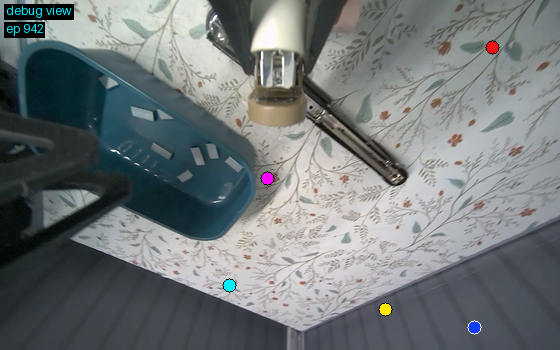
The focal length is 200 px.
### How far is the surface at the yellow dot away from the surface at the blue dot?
172 millimeters

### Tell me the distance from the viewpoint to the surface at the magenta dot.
306 millimeters

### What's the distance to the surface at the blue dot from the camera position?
356 millimeters

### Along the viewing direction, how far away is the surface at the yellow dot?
492 millimeters

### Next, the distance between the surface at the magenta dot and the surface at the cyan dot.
337 millimeters

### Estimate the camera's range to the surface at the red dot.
198 millimeters

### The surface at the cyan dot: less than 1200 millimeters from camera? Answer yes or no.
yes

